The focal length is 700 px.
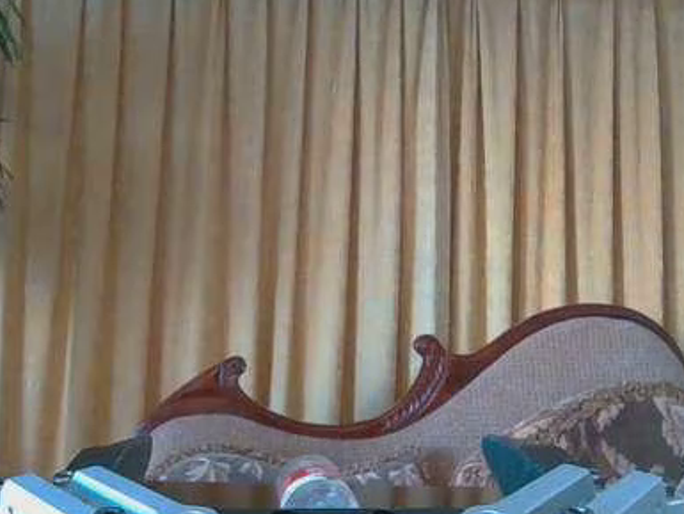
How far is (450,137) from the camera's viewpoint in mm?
2715

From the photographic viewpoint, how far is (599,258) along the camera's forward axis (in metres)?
2.756

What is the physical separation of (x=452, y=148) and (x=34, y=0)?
1.633 metres

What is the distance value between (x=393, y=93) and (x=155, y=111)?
2.890 ft

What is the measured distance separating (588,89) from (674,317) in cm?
93.1

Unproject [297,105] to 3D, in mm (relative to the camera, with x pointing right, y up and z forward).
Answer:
(-168, 557, 2610)

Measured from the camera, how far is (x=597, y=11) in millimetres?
2851

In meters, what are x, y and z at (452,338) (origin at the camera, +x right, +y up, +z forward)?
(0.405, -0.305, 2.631)

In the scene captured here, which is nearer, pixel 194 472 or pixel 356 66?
pixel 194 472

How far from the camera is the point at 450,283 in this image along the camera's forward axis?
2.651m

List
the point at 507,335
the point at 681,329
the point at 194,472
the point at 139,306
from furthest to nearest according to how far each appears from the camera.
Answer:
the point at 681,329, the point at 139,306, the point at 507,335, the point at 194,472

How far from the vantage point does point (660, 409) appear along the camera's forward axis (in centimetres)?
184.0

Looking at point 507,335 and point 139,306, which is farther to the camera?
point 139,306

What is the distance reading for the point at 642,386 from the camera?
6.133 ft

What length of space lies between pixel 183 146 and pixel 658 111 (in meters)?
1.827

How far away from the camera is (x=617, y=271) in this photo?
2762mm

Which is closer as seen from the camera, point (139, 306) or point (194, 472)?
point (194, 472)

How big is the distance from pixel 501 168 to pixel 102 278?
5.044 feet

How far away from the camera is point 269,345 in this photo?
2.510m

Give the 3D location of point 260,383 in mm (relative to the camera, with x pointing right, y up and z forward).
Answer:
(-294, -453, 2481)

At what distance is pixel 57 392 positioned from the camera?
94.16 inches

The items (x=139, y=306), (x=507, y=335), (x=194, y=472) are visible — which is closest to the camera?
(x=194, y=472)

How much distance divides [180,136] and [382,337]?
3.406ft
